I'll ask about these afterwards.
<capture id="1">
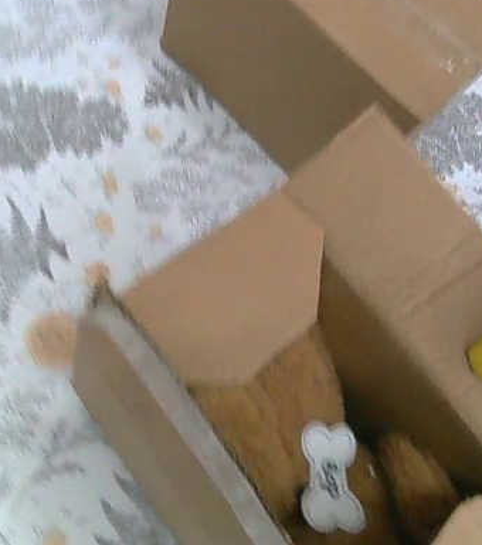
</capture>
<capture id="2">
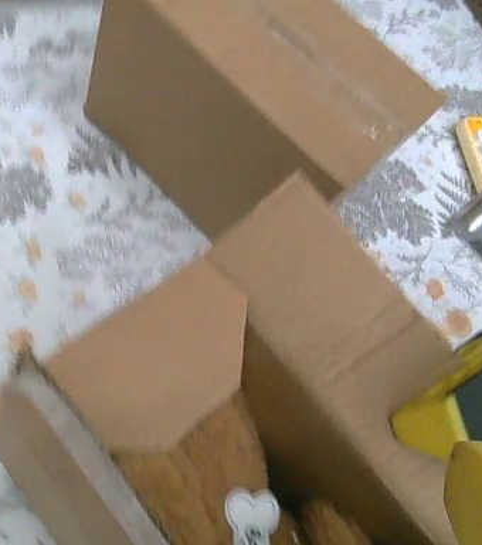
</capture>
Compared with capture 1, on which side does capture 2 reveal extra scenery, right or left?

right

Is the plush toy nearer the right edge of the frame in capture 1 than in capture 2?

yes

